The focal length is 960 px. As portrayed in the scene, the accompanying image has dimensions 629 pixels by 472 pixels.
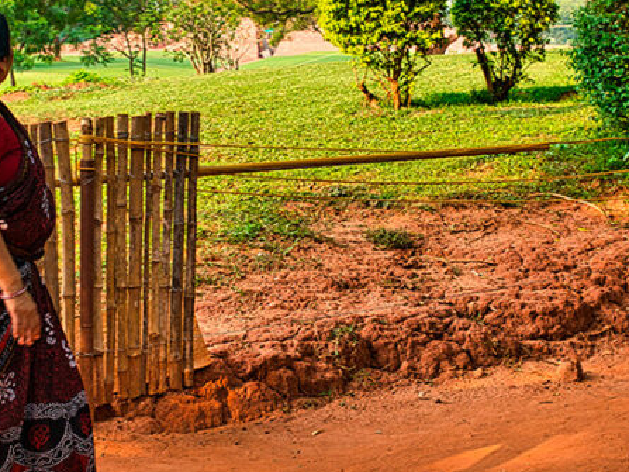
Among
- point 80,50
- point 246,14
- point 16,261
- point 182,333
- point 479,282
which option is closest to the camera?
point 16,261

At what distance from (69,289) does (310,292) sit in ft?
7.81

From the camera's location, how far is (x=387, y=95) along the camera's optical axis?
13.5 metres

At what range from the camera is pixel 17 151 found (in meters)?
3.06

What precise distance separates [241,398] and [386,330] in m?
1.09

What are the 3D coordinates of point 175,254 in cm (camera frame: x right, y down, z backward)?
(-70, 9, -480)

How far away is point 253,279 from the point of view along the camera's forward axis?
6.80 metres

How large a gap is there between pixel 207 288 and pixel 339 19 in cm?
690

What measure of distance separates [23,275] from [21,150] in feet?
1.39

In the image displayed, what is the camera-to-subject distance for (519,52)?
1328 centimetres

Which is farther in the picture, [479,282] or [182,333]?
[479,282]

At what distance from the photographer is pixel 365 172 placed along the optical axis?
9.91m

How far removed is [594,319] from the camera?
626 centimetres

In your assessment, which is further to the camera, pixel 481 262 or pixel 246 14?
pixel 246 14

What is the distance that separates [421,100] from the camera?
1366cm

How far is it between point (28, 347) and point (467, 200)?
232 inches

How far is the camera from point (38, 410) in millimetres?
3312

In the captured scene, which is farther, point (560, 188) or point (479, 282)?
point (560, 188)

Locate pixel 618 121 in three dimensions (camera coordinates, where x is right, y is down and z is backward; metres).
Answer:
(2.88, -1.09, -9.19)

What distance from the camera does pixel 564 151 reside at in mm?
9873

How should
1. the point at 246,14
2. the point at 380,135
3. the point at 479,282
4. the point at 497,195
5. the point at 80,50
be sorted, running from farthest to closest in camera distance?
the point at 80,50 → the point at 246,14 → the point at 380,135 → the point at 497,195 → the point at 479,282

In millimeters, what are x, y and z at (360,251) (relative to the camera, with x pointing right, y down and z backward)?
(356, 112, -7510)

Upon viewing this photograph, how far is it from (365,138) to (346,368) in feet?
19.9
